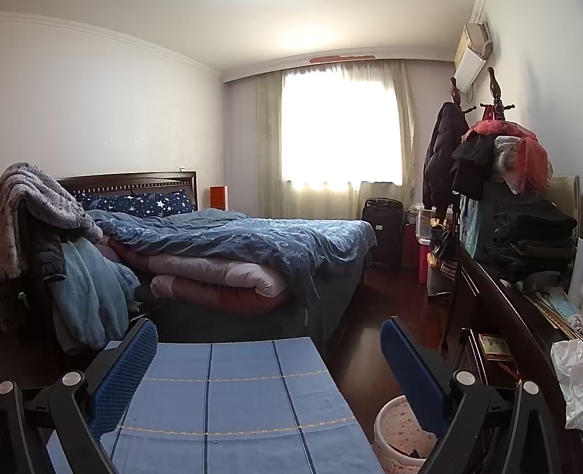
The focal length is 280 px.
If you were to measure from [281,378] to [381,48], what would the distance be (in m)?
3.43

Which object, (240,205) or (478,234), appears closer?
(478,234)

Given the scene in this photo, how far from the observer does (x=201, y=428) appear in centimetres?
37.8

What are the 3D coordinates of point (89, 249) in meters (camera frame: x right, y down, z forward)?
(-0.713, 0.041, 0.778)

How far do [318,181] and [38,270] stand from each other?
3.06m

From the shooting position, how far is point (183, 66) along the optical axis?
273.2 centimetres

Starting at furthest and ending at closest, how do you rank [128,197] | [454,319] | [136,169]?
[136,169]
[128,197]
[454,319]

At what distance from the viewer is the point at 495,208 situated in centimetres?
88.1

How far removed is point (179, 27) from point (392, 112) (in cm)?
251.8

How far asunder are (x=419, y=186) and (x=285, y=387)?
9.579ft

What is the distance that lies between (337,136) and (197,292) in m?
2.79

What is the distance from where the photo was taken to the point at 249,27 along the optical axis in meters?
2.21

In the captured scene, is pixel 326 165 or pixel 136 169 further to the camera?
pixel 326 165

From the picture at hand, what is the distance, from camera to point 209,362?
1.911ft

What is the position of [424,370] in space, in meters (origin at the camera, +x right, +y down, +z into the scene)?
(0.048, 0.046, 0.080)

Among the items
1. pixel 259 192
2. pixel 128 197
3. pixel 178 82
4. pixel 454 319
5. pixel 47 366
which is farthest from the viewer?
pixel 259 192

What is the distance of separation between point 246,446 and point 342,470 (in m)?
0.16

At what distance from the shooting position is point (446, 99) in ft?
8.33

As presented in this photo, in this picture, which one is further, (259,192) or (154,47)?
(259,192)

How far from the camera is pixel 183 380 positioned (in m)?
0.50

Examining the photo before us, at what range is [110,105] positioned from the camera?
1947 millimetres

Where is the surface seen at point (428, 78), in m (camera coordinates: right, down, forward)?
(1.677, -1.876, 2.562)

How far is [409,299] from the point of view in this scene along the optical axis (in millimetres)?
2081
